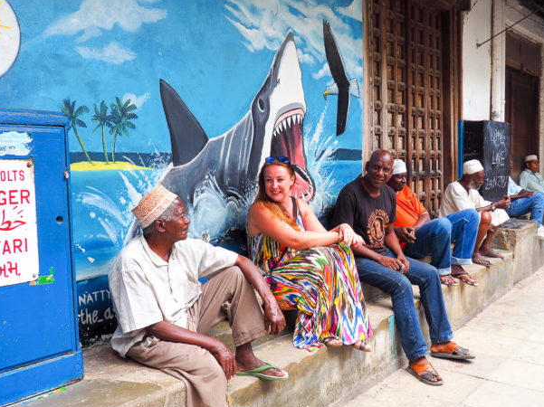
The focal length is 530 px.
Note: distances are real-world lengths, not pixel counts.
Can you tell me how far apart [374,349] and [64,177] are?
2.23 meters

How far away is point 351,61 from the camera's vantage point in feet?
15.4

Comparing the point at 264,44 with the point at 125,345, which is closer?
the point at 125,345

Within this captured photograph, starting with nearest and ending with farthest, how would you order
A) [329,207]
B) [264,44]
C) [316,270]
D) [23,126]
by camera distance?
[23,126]
[316,270]
[264,44]
[329,207]

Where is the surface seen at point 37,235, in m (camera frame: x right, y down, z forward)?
(-0.89, 0.12, 2.06)

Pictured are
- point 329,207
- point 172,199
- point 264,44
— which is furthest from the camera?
point 329,207

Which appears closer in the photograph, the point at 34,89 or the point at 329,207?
the point at 34,89

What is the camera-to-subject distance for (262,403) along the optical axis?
2576 millimetres

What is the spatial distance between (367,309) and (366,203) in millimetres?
824

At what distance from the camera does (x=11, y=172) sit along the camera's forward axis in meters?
1.98

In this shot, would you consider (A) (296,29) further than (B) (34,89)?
Yes

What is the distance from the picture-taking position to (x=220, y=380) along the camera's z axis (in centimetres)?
228

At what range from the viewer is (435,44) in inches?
246

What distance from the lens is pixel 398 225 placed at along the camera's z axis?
15.4 ft

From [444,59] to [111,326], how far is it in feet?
17.0

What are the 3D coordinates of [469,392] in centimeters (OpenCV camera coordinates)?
(123, 118, 326)

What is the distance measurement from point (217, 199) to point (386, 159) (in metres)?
1.29

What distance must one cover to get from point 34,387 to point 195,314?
0.80m

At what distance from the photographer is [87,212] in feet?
9.09

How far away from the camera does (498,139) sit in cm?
690

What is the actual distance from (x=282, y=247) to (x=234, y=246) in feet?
1.73

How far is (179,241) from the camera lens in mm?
2614

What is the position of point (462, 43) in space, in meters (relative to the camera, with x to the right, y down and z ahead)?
(2.31, -1.94, 6.35)
